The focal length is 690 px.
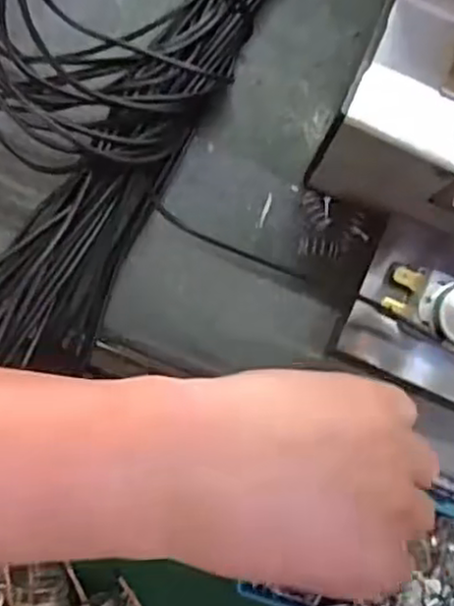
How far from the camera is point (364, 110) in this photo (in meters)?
0.24

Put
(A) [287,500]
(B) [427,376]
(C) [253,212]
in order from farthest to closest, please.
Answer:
(C) [253,212] > (B) [427,376] > (A) [287,500]

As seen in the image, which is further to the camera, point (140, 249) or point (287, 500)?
point (140, 249)

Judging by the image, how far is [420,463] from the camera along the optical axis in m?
0.26

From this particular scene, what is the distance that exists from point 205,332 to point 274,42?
14.4cm

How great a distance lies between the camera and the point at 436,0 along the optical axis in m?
0.24

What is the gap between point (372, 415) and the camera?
0.818 feet

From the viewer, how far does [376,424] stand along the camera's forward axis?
249 mm

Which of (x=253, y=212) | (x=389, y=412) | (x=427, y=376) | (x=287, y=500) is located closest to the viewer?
(x=287, y=500)

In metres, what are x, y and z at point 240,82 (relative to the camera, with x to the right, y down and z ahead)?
(0.006, -0.104, 0.327)

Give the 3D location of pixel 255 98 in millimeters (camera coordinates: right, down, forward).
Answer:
(13, -96, 326)

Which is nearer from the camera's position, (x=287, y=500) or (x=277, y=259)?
(x=287, y=500)

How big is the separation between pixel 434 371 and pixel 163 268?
0.413ft

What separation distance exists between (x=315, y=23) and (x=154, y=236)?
5.25 inches

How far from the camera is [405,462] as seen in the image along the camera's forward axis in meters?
0.25

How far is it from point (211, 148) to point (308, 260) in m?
0.07

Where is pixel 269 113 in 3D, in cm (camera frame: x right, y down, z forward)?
(2.0, -8.9, 32.5)

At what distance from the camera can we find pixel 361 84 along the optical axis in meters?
0.24

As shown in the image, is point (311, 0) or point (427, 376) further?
point (311, 0)

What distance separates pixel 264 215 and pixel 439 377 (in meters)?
0.11

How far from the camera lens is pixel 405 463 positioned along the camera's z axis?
0.828 ft

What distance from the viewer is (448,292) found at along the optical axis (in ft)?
0.91

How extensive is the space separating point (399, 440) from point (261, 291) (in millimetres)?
95
